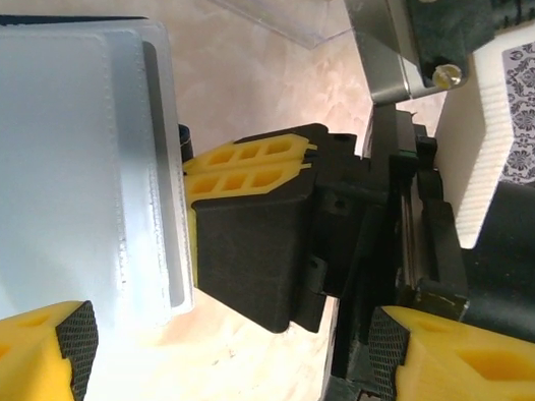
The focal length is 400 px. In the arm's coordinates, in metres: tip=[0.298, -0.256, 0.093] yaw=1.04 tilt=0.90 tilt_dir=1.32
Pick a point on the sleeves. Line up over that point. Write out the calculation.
Sleeves: pixel (34, 164)
Going straight down, the gripper lands at: (109, 262)
Gap right in the image: about -0.016 m
Gap up in the image: about 0.032 m
Image right, in the arm's axes = (cos(yaw), sin(yaw)) = (cos(1.04), sin(1.04)) = (0.506, 0.862)
Image up, in the arm's axes = (-sin(yaw), cos(yaw)) = (-0.862, 0.506)
Move = gap right * image right + gap up * image up = -0.016 * (0.506, 0.862) + 0.032 * (-0.862, 0.506) = (-0.036, 0.002) m
Target = tip + move = (0.298, -0.256) + (-0.036, 0.002) = (0.262, -0.254) m
Length of the move = sqrt((-0.036)^2 + 0.002^2) = 0.036 m
Lined up to begin with (within 0.02 m)? 0.036 >= 0.02, so no
